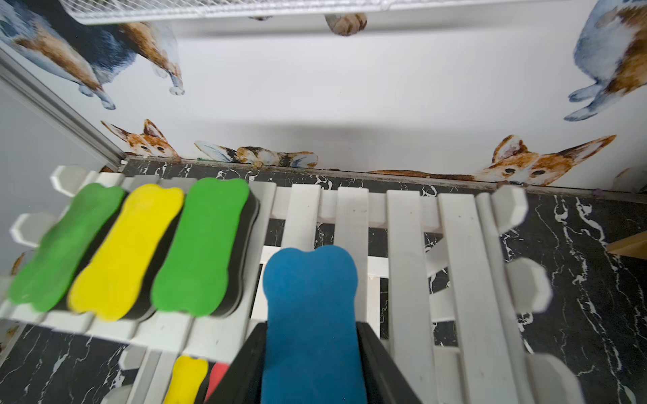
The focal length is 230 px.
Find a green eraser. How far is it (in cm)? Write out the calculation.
Pixel: (198, 281)
Edge pixels: (192, 315), (218, 179)
Size in the image = sqrt((218 - 192)^2 + (315 - 179)^2) = 138 px
Physical size: about 7.0 cm
Distance from the camera = focal length * physical size / size in the image = 230 * 7.0 / 138 = 11.7 cm
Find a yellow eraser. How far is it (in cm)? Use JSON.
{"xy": [106, 287], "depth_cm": 11.5}
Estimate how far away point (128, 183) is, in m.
0.180
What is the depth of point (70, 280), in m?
0.122
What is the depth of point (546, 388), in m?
0.094
